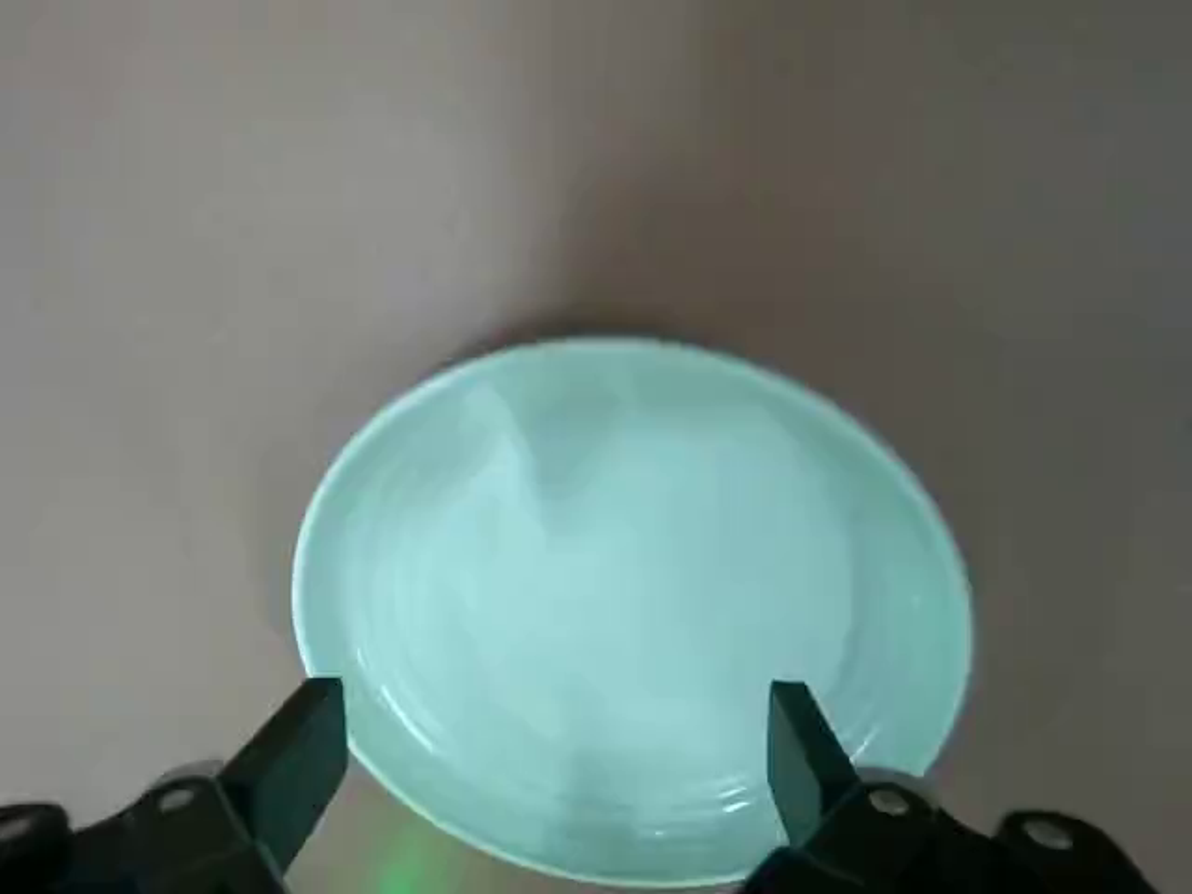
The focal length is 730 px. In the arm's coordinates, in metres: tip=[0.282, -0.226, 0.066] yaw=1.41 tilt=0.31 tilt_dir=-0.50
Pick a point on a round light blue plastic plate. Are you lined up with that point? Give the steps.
Round light blue plastic plate: at (565, 563)
Where the gripper would land: (598, 539)
Gap right in the image ≈ -0.011 m
Gap up in the image ≈ -0.009 m
Image right, in the arm's axes = (cos(yaw), sin(yaw)) = (cos(1.41), sin(1.41)) = (0.160, 0.987)
Image up, in the arm's axes = (-sin(yaw), cos(yaw)) = (-0.987, 0.160)
Move = gap right × image right + gap up × image up = -0.011 × (0.160, 0.987) + (-0.009) × (-0.987, 0.160) = (0.007, -0.012) m
Target = tip + move = (0.282, -0.226) + (0.007, -0.012) = (0.289, -0.238) m
Distance to move = √(0.007² + (-0.012)²) = 0.014 m
Lined up (within 0.02 m)? 0.014 < 0.02, so yes
